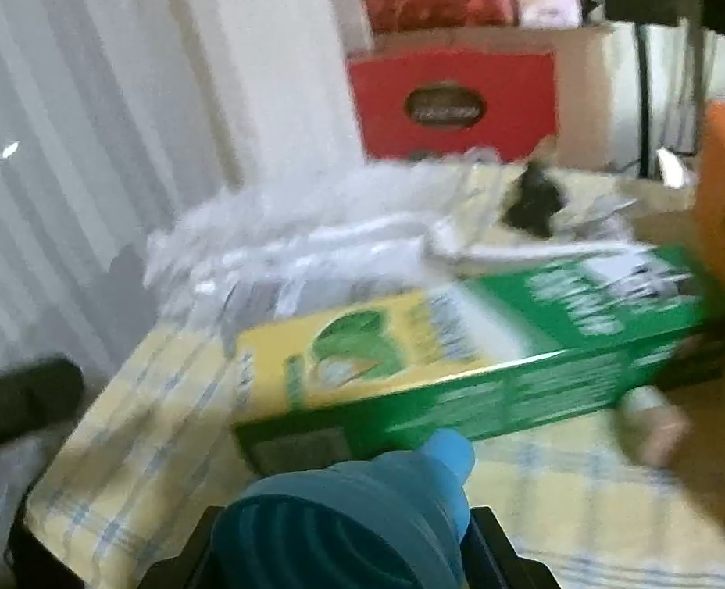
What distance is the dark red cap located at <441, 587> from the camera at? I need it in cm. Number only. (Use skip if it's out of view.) skip
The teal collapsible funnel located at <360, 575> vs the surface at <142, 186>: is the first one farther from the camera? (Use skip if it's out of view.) No.
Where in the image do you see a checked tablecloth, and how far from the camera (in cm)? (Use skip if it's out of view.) <594, 536>, 14.7 cm
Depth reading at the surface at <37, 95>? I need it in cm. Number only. 34.1
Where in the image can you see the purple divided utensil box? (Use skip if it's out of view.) skip
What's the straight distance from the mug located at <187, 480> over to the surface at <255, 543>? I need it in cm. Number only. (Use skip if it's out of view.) skip
